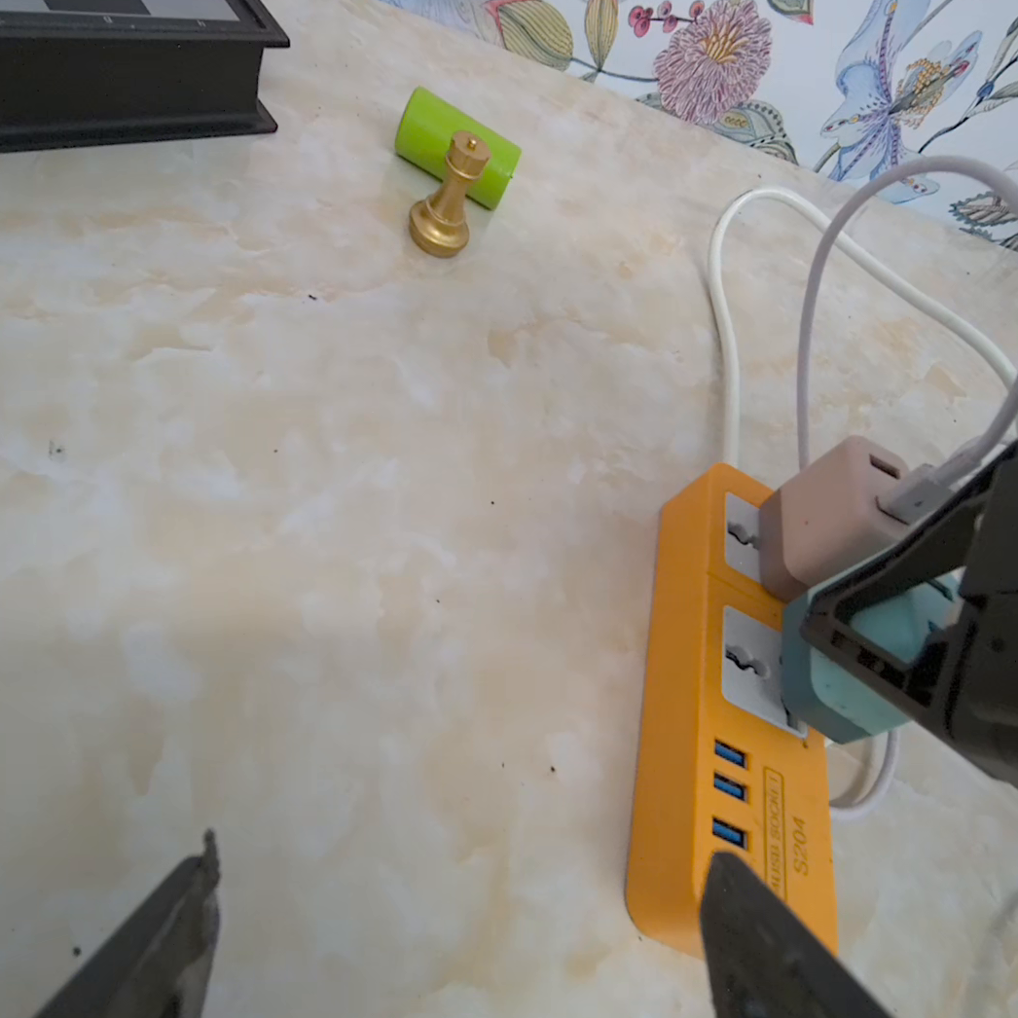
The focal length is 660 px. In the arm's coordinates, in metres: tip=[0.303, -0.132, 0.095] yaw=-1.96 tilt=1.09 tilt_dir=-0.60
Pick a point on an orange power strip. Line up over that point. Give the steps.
Orange power strip: pixel (682, 762)
Where the gripper would land: (332, 931)
Offset right in the image ~ 0.093 m
Offset up in the image ~ 0.040 m
Image right, in the arm's axes = (cos(yaw), sin(yaw)) = (cos(-1.96), sin(-1.96)) = (-0.379, -0.925)
Image up, in the arm's axes = (-sin(yaw), cos(yaw)) = (0.925, -0.379)
Move = offset right * image right + offset up * image up = 0.093 * (-0.379, -0.925) + 0.040 * (0.925, -0.379) = (0.002, -0.101) m
Goal = tip + move = (0.303, -0.132) + (0.002, -0.101) = (0.305, -0.233) m
Length of the move = sqrt(0.002**2 + (-0.101)**2) = 0.101 m
Lined up before the move (within 0.02 m)? 0.101 >= 0.02, so no
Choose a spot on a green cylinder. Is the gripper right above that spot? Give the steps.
Green cylinder: pixel (431, 127)
Where the gripper would land: (332, 931)
Offset right in the image ~ 0.005 m
Offset up in the image ~ 0.304 m
Image right, in the arm's axes = (cos(yaw), sin(yaw)) = (cos(-1.96), sin(-1.96)) = (-0.379, -0.925)
Image up, in the arm's axes = (-sin(yaw), cos(yaw)) = (0.925, -0.379)
Move = offset right * image right + offset up * image up = 0.005 * (-0.379, -0.925) + 0.304 * (0.925, -0.379) = (0.279, -0.120) m
Goal = tip + move = (0.303, -0.132) + (0.279, -0.120) = (0.582, -0.252) m
Length of the move = sqrt(0.279**2 + (-0.120)**2) = 0.304 m
Lined up (within 0.02 m)? 0.304 >= 0.02, so no
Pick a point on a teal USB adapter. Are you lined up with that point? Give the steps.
Teal USB adapter: pixel (842, 691)
Where the gripper would land: (332, 931)
Offset right in the image ~ 0.129 m
Offset up in the image ~ 0.055 m
Image right, in the arm's axes = (cos(yaw), sin(yaw)) = (cos(-1.96), sin(-1.96)) = (-0.379, -0.925)
Image up, in the arm's axes = (-sin(yaw), cos(yaw)) = (0.925, -0.379)
Move = offset right * image right + offset up * image up = 0.129 * (-0.379, -0.925) + 0.055 * (0.925, -0.379) = (0.002, -0.140) m
Goal = tip + move = (0.303, -0.132) + (0.002, -0.140) = (0.305, -0.272) m
Length of the move = sqrt(0.002**2 + (-0.140)**2) = 0.140 m
Lined up (within 0.02 m)? 0.140 >= 0.02, so no
